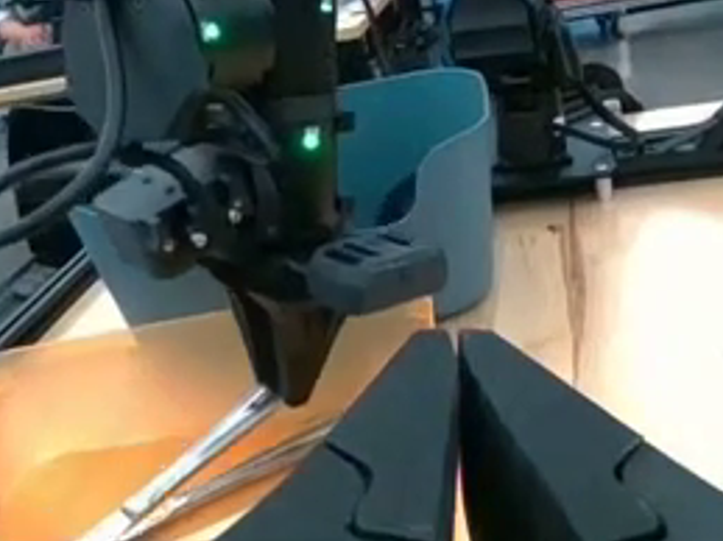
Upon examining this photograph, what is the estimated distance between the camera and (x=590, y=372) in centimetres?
49.2

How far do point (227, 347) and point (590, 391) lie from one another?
0.194 metres

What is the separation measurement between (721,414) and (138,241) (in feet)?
0.934

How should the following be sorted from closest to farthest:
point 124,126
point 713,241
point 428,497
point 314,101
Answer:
point 428,497 → point 124,126 → point 314,101 → point 713,241

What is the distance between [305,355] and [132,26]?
0.180 meters

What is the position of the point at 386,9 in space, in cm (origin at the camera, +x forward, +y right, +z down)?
(230.1, 6.5, -67.5)

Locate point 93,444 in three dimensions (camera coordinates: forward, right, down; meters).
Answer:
(0.513, -0.150, 0.097)

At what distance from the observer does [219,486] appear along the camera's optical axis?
1.495 ft

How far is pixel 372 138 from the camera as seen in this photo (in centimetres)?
68.3

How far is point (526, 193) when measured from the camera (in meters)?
0.717

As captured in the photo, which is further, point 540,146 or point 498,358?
point 540,146

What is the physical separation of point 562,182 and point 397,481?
26.07 inches

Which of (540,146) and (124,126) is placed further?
(540,146)

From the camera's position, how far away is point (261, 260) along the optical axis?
0.404 metres

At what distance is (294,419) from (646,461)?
0.430m

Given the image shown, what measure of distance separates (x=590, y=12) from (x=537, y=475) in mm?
4053

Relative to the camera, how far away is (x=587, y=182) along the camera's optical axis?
0.706 m

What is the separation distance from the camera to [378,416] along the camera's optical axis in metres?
0.081

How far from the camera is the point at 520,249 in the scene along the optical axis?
64.5 cm

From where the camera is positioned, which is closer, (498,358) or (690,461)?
(498,358)

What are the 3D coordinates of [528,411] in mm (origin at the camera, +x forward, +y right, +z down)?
(82, 15, 13)

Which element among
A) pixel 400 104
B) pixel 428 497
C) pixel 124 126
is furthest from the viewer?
pixel 400 104

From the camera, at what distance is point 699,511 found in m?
0.063
